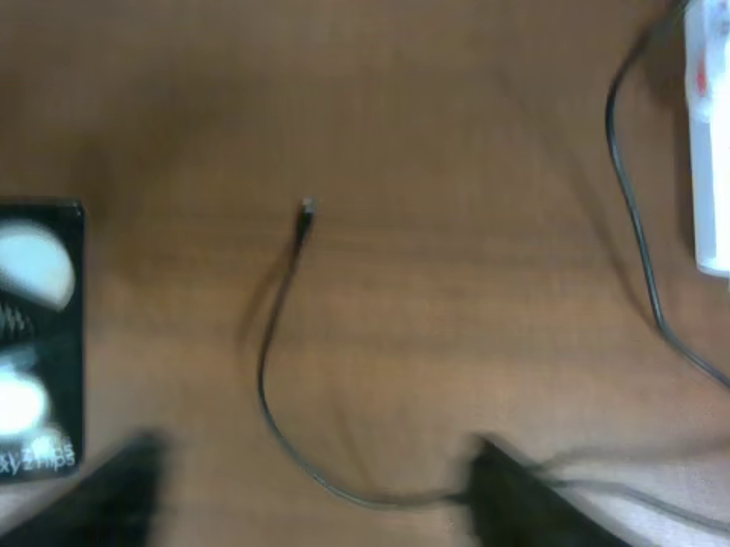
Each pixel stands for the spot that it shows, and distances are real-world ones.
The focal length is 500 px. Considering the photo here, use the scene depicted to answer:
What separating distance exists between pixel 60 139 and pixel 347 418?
0.34m

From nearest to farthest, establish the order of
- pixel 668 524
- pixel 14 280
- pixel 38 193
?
pixel 14 280 → pixel 668 524 → pixel 38 193

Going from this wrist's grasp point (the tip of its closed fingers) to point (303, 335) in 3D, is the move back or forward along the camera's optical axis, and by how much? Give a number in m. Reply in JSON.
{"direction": "forward", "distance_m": 0.276}

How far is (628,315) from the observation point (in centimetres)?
36.5

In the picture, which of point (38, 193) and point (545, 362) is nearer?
point (545, 362)

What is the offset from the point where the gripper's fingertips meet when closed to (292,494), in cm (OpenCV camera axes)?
(-4.3, 12.5, 25.7)

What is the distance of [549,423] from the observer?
35.5 centimetres

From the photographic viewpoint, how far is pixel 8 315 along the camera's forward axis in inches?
9.89

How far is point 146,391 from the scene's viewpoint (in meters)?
0.37

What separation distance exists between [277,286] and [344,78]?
7.05 inches

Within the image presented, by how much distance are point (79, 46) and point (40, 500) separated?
38.6 cm

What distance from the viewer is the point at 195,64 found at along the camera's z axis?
1.348 feet

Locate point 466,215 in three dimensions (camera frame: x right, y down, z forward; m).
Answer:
(0.075, -0.044, 0.381)

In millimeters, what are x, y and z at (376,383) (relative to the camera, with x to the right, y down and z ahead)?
(8, 80, 363)

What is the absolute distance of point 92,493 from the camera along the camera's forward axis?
2.52 inches

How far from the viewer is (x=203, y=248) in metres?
0.38

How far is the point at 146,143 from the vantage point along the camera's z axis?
1.315 feet

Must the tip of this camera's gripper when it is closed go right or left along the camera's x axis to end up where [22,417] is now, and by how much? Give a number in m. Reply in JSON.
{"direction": "left", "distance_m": 0.177}

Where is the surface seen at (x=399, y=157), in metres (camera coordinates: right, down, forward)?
(0.026, -0.091, 0.390)

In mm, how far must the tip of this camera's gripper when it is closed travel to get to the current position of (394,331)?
276

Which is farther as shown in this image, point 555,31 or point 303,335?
point 555,31

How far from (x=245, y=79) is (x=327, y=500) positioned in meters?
0.34

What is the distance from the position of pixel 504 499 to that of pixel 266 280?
1.055 feet

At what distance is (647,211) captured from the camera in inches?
14.82

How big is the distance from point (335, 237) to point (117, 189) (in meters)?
0.19

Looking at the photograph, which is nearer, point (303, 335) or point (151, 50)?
point (303, 335)

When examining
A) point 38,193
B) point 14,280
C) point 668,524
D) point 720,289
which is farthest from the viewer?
point 38,193
